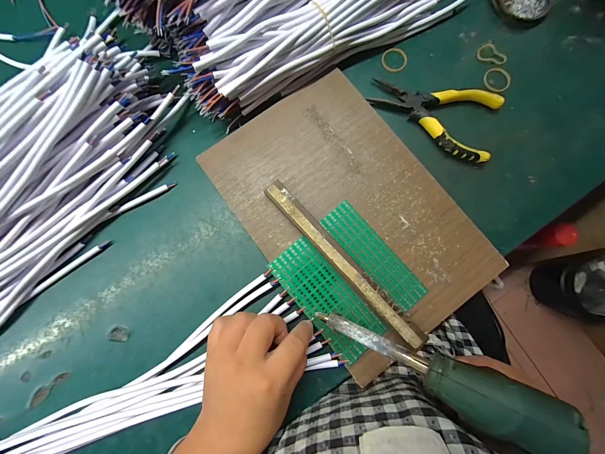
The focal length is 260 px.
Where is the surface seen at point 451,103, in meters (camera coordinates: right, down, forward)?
(0.177, -0.146, 0.304)

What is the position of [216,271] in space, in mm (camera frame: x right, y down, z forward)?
(-93, 48, 276)

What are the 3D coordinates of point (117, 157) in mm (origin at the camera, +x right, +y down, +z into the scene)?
(-191, -72, 265)

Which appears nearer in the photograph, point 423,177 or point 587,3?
point 423,177

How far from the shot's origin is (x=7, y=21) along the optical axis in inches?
12.49

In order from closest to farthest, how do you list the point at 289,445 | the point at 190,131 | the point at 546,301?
the point at 289,445 < the point at 190,131 < the point at 546,301

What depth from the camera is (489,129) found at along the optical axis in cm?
30.1

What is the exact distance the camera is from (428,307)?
0.868 feet

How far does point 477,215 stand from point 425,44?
0.221 meters

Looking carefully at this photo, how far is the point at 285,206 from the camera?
0.265 meters

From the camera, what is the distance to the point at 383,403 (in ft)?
0.704

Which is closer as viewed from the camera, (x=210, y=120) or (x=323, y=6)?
(x=323, y=6)

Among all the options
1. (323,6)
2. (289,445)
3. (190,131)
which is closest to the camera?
(289,445)

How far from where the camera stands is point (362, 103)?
29.8 centimetres

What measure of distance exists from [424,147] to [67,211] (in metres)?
0.393

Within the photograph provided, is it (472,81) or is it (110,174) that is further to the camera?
(472,81)

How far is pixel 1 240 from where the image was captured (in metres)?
0.249

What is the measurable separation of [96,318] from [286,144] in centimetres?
27.6

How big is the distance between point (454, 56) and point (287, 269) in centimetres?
32.7

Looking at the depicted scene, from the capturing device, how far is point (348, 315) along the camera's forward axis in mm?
262

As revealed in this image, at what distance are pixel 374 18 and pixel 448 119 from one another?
0.141 meters

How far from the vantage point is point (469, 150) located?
11.12 inches

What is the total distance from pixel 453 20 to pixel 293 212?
0.319 meters
